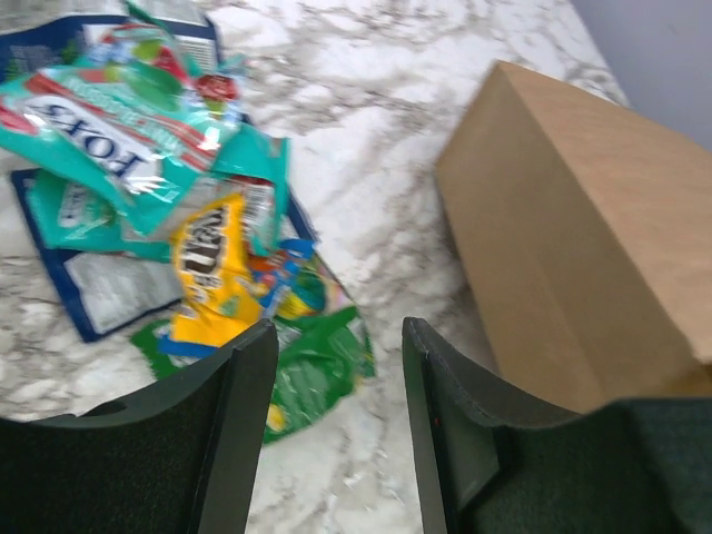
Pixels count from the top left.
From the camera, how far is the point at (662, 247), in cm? Roughly 24.0 centimeters.
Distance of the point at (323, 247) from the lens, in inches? Roughly 15.4 inches.
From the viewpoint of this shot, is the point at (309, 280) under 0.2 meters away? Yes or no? No.
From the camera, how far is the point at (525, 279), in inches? Roughly 12.0 inches.
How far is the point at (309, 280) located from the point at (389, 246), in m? Roughly 0.102 meters.
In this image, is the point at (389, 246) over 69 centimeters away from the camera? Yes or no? No.
